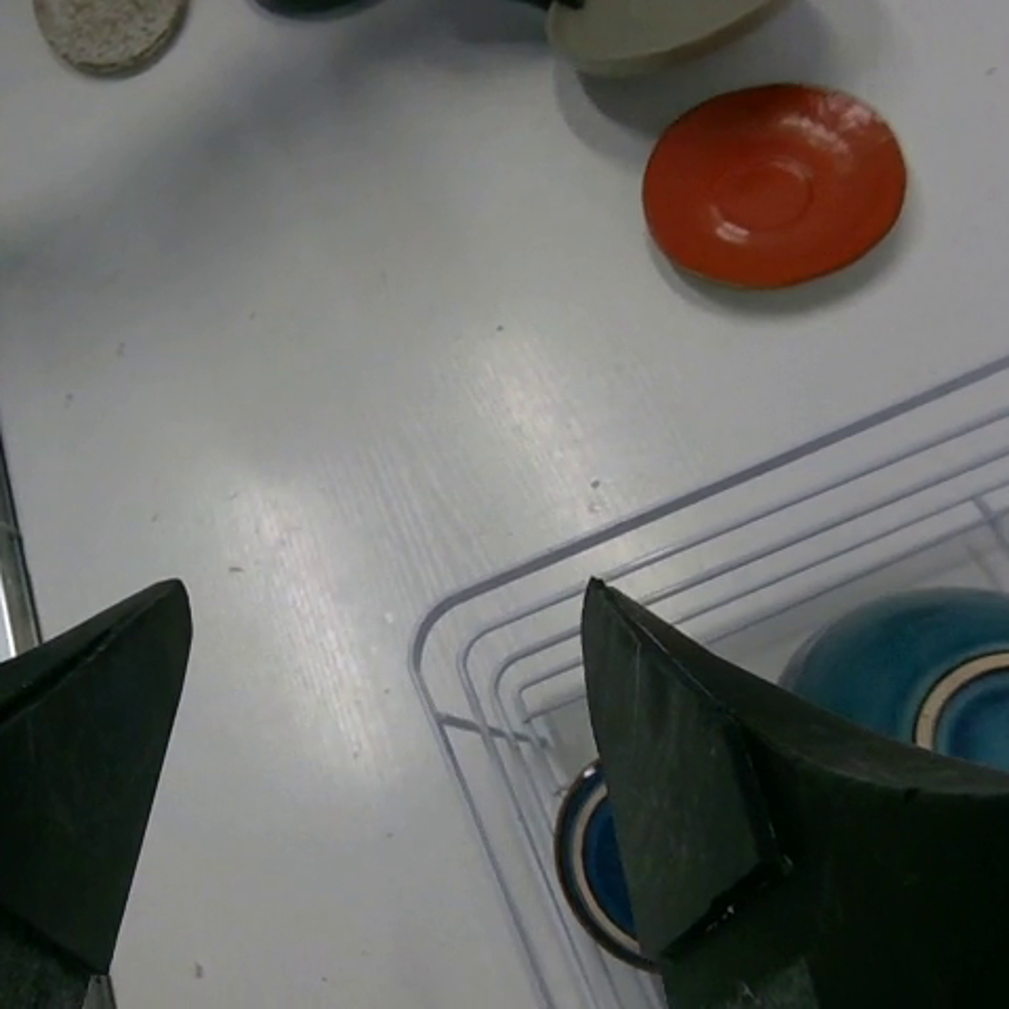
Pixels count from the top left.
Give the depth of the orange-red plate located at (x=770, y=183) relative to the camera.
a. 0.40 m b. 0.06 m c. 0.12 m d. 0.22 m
a.
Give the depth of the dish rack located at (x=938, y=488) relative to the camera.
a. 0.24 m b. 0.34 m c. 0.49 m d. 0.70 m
b.
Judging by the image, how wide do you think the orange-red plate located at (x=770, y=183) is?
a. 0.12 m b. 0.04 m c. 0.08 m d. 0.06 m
a.
